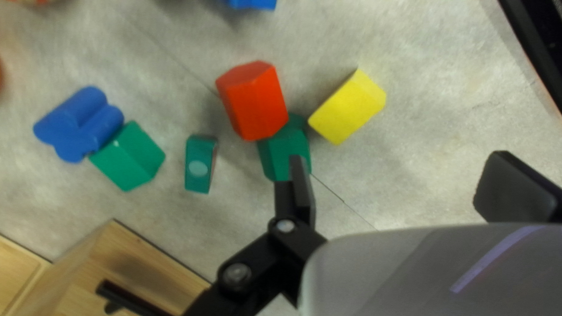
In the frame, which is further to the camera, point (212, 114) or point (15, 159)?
point (15, 159)

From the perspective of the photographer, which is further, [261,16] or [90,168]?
[90,168]

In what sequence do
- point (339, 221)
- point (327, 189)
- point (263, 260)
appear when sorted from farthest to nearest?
point (339, 221), point (327, 189), point (263, 260)

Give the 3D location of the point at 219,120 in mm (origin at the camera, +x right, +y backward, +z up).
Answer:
(-47, -249, 31)

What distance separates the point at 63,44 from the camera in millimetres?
223

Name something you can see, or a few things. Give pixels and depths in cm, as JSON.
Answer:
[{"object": "red block", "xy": [255, 105], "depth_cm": 19.9}]

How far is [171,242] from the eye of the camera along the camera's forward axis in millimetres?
349

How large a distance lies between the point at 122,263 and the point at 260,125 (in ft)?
0.69

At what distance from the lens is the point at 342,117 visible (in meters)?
0.20

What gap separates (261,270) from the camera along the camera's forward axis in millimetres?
97

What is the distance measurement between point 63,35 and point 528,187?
0.28 meters

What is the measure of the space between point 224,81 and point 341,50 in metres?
0.08

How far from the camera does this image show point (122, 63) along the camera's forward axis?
0.746 ft

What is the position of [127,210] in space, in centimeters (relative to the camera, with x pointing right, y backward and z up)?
(-15.5, -32.3, -5.1)

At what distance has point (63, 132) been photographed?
21.9 centimetres

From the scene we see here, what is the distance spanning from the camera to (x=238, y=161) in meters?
0.27

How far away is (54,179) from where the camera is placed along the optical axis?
0.31 metres

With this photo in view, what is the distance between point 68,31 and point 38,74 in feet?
0.16
